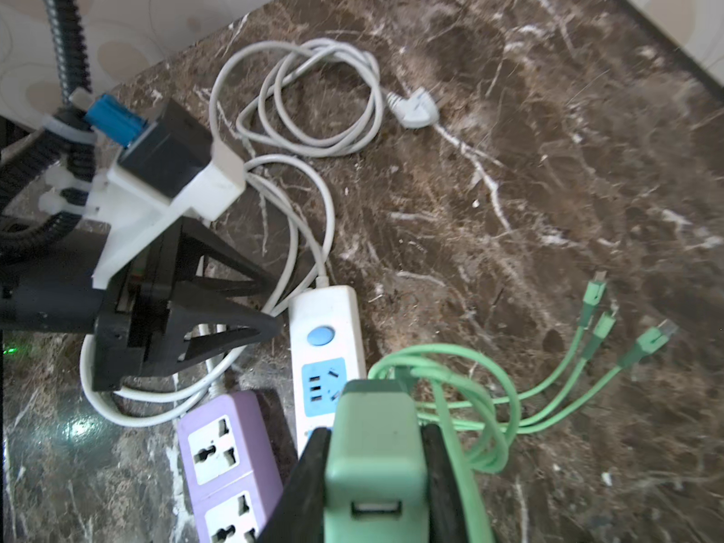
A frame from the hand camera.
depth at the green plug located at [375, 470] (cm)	7.2
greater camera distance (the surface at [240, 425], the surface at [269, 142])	surface at [269, 142]
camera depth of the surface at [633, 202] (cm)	23.7
